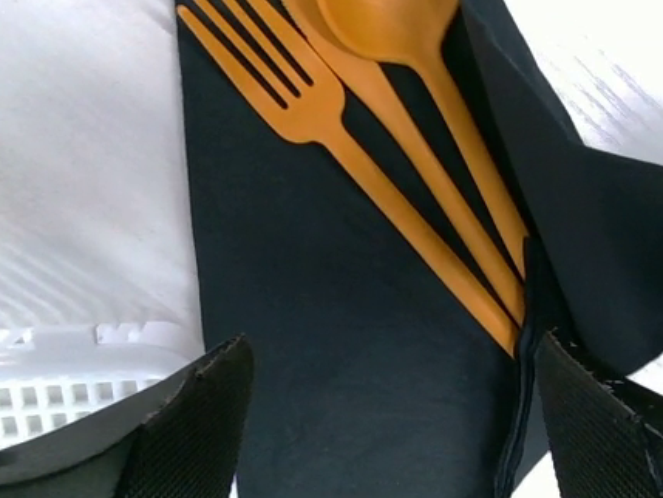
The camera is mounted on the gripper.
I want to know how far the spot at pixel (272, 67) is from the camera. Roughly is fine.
about 17 centimeters
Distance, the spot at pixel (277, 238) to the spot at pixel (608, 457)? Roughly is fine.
about 12 centimeters
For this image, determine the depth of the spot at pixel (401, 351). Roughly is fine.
about 20 centimeters
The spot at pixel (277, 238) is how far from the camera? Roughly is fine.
about 19 centimeters
